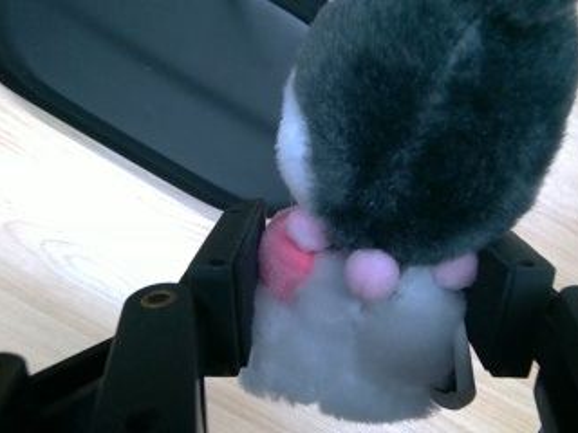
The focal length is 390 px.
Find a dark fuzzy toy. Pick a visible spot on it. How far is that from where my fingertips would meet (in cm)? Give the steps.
Where the fingertips would meet: pixel (351, 239), depth ≈ 11.2 cm
Dark fuzzy toy: pixel (438, 80), depth ≈ 6.3 cm
Forward = object depth - fingertip depth = 6.3 - 11.2 = -4.9 cm
Right of the fingertips ≈ 1.0 cm
Down from the fingertips ≈ -2.9 cm
Distance = sqrt(forward^2 + right^2 + down^2) = sqrt((-4.9)^2 + 1.0^2 + (-2.9)^2) = 5.8 cm
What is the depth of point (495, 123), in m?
0.07
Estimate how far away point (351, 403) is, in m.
0.09
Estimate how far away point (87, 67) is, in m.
0.28
